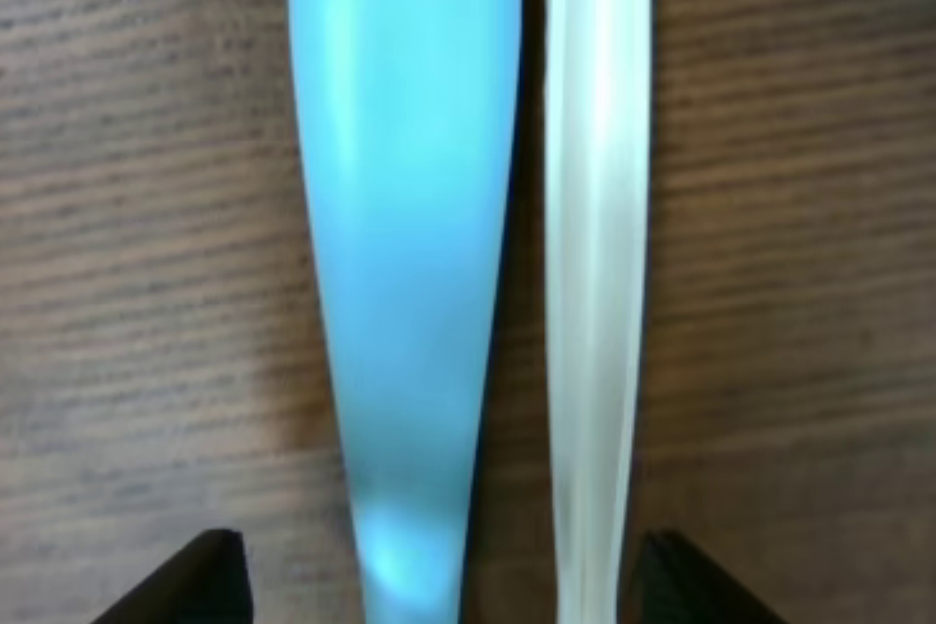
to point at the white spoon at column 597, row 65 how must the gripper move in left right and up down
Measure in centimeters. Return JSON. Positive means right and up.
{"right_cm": 1.6, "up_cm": 5.4}
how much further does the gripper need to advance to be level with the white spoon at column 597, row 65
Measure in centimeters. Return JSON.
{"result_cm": 1.4}
